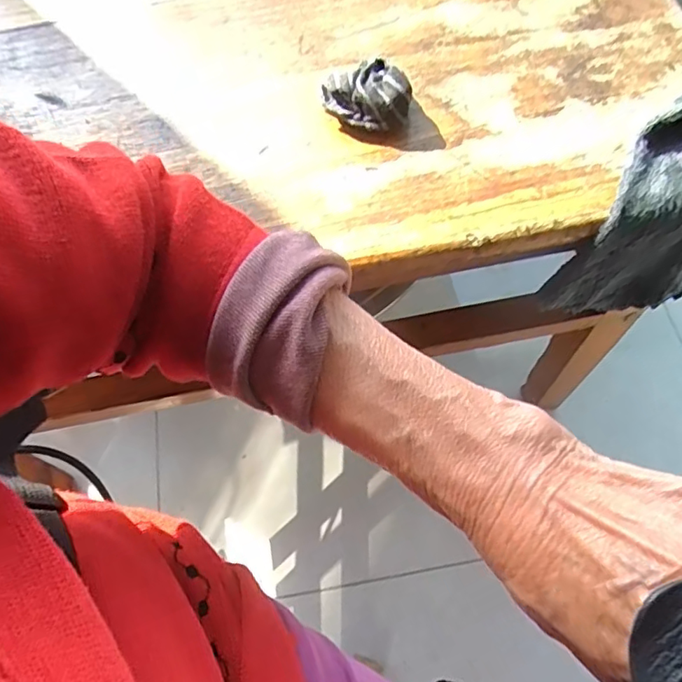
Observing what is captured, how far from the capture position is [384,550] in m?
0.73

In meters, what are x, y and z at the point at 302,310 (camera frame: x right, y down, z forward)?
(-0.015, -0.011, 0.211)

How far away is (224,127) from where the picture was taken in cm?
41.8

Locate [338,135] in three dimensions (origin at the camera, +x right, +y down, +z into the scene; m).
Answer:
(-0.002, -0.150, 0.409)

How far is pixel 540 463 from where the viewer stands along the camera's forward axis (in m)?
0.20

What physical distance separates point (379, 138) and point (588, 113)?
6.06 inches

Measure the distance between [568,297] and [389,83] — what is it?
200mm

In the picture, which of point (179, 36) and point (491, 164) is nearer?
point (491, 164)

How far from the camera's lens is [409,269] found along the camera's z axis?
36.8cm

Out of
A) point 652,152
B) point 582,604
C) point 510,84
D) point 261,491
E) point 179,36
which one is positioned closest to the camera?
point 582,604

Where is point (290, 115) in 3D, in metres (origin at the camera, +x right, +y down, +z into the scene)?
(-0.038, -0.169, 0.419)

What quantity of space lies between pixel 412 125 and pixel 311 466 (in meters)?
0.52

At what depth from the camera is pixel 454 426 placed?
0.21 m

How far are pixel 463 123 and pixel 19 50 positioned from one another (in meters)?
0.36

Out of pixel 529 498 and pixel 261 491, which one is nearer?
pixel 529 498

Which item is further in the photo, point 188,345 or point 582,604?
point 188,345

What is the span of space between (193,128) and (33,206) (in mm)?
273

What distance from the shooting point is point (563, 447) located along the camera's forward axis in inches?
7.95

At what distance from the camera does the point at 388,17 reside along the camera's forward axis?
0.47 metres

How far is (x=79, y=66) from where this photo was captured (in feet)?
1.45

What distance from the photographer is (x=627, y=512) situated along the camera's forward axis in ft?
0.58

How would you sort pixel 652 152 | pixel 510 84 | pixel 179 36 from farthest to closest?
pixel 179 36
pixel 510 84
pixel 652 152

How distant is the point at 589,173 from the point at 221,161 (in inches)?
10.08
